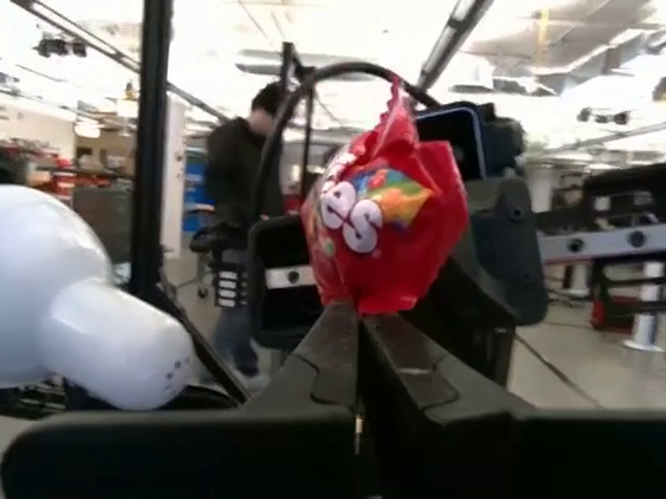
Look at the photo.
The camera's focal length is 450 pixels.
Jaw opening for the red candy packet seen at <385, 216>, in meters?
0.035 meters
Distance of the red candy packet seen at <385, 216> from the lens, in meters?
0.100 meters
